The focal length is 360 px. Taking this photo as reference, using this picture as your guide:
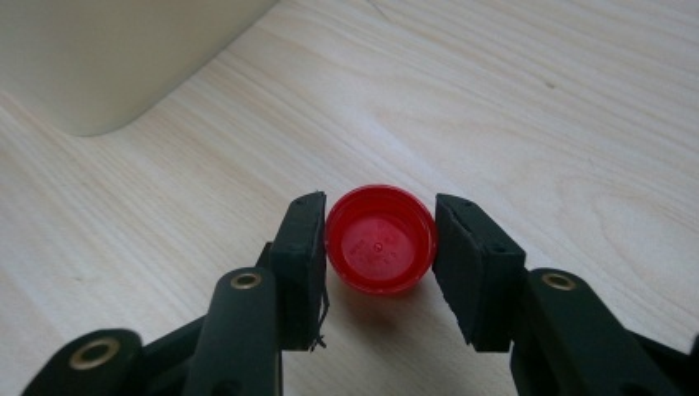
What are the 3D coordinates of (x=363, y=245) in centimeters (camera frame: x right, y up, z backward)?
(0.4, -1.2, -9.3)

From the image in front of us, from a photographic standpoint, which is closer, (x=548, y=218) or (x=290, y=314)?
(x=290, y=314)

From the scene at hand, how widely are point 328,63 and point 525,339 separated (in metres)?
0.136

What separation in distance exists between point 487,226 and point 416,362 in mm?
53

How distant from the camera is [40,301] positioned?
120mm

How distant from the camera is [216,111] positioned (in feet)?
0.502

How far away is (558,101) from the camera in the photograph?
14.9 cm

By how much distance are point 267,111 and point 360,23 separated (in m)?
0.066

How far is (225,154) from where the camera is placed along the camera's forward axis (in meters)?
0.143

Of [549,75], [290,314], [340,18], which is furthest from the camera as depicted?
[340,18]

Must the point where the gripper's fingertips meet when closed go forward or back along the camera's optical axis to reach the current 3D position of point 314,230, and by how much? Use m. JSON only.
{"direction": "back", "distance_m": 0.033}

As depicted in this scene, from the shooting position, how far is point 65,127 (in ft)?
0.476

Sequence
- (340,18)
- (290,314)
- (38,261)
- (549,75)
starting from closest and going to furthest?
(290,314) → (38,261) → (549,75) → (340,18)

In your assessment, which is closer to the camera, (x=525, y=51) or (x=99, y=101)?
(x=99, y=101)

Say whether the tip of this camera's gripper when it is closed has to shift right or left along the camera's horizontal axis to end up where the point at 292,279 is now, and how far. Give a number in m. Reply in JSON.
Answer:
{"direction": "left", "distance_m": 0.020}

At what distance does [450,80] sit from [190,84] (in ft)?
0.380

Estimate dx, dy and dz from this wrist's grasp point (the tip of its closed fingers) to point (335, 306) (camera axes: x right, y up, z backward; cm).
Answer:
(-1.3, -2.8, -0.3)

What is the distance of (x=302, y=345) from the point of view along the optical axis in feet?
0.250

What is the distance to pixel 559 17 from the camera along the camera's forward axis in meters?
0.171

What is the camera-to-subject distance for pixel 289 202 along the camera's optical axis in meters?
0.133

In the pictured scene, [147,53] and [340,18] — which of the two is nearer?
[147,53]

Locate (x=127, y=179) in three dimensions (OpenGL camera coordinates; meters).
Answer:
(-0.087, 0.007, -0.140)

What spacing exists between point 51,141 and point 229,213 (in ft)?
0.290

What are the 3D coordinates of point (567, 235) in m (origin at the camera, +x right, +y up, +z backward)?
(0.076, -0.013, -0.123)

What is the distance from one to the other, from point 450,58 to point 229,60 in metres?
0.102

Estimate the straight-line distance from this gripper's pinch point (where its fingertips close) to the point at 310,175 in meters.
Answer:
0.037

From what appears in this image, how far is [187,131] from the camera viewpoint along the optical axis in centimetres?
14.9
